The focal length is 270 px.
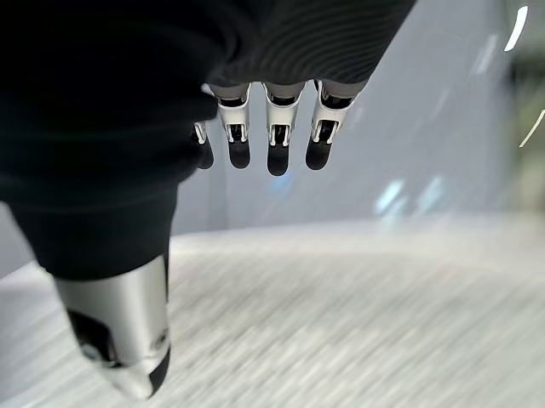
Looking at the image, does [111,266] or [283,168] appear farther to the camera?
[283,168]

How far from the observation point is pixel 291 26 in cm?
6.9

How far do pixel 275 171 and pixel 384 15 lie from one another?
128 mm

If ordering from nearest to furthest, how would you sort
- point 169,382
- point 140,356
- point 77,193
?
1. point 77,193
2. point 140,356
3. point 169,382

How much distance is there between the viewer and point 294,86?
12.3cm

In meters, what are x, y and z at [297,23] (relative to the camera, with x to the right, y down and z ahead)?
(0.010, -0.049, 0.068)

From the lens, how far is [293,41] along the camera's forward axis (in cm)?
7.4

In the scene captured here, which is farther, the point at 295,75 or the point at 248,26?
the point at 295,75

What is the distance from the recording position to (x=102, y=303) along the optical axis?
7.0 centimetres

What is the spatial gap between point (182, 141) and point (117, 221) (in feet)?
0.077

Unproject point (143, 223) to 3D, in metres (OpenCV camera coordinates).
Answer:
(-0.028, 0.002, 0.066)

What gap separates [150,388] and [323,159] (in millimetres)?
154

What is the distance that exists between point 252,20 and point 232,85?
57 millimetres

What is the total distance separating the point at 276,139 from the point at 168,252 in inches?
4.71

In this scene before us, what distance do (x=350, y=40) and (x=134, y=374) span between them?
117mm

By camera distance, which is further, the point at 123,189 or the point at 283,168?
the point at 283,168

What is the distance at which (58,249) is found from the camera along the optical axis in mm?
61

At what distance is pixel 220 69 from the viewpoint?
0.067 m

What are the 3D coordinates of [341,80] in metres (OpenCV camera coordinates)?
(0.029, -0.049, 0.097)

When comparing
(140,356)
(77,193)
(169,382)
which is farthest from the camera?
(169,382)

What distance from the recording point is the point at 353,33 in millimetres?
74

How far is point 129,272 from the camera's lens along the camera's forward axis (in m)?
0.070

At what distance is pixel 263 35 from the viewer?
0.068 m
